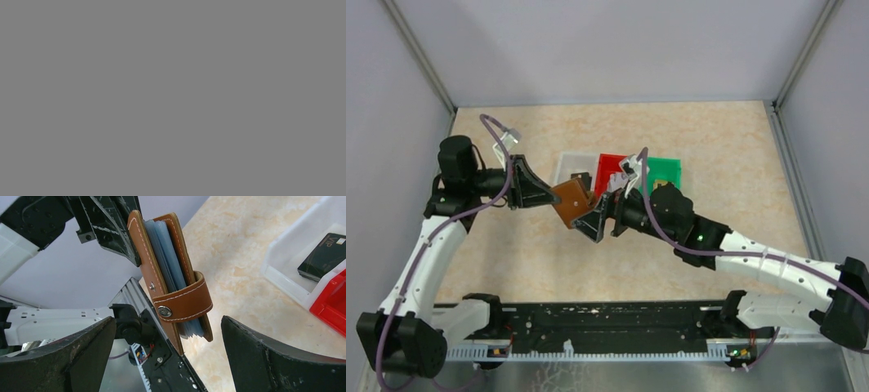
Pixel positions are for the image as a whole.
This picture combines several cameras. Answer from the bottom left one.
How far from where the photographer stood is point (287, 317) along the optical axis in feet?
1.09

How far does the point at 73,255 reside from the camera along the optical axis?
1.980 ft

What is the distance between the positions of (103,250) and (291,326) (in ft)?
2.00

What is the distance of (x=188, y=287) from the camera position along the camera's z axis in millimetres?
109

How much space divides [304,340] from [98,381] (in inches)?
13.31

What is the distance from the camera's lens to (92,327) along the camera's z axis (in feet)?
0.37

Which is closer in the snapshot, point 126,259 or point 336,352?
point 336,352

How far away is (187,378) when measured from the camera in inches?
16.08

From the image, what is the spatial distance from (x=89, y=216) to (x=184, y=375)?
37.7cm

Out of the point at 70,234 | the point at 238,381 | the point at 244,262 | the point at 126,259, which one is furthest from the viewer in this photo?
the point at 126,259

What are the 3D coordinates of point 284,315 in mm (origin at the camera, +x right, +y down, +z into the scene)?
(215, 39, 339)

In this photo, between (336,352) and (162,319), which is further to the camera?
(336,352)

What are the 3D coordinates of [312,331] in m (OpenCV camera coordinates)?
(0.241, 0.063, 0.301)

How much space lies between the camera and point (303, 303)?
0.30 m

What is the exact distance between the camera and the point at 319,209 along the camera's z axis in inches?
12.15

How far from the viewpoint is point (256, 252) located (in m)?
0.43

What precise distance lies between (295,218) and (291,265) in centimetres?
12.7

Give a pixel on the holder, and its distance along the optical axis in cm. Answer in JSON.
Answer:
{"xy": [171, 274], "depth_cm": 11.8}
